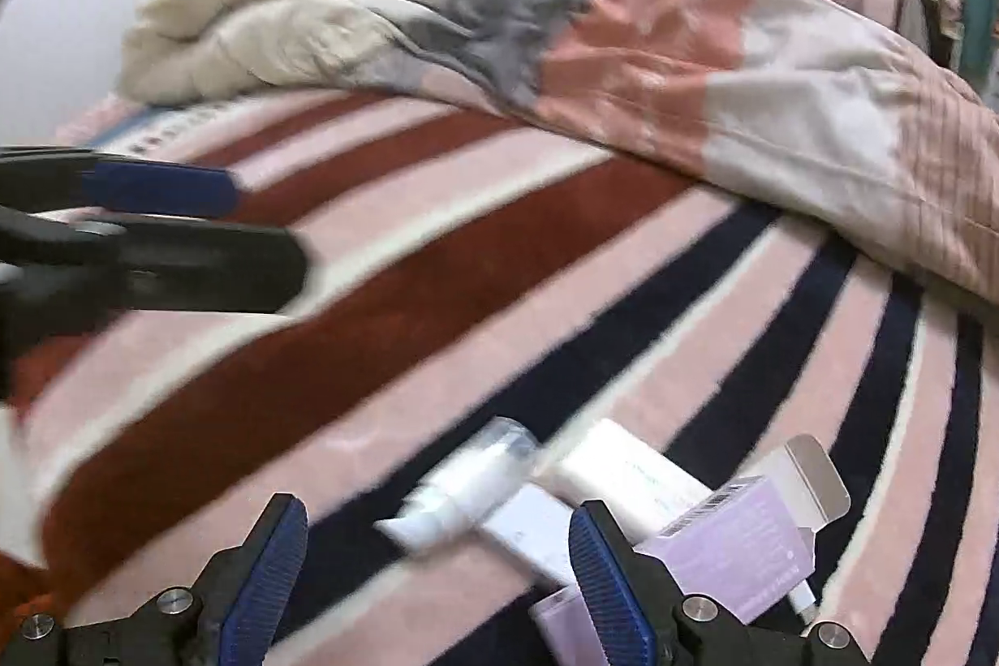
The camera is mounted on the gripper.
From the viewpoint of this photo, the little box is 4.8 inches away.
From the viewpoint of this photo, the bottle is 7.0 inches away.
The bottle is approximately 1.1 inches in width.
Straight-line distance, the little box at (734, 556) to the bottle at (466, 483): 3.8 inches.
